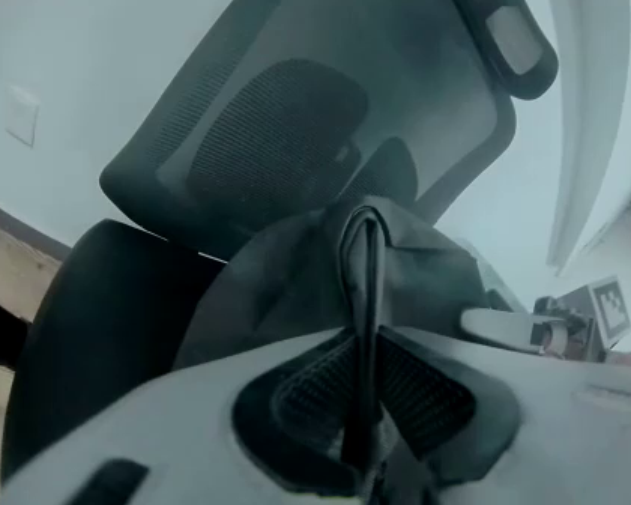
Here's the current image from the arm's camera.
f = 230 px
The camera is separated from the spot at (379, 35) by 0.208 m.
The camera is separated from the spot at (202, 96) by 0.203 m.
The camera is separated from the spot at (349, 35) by 0.202 m.
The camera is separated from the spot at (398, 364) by 0.091 m.
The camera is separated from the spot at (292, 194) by 0.308 m.
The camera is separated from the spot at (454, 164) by 0.370 m.
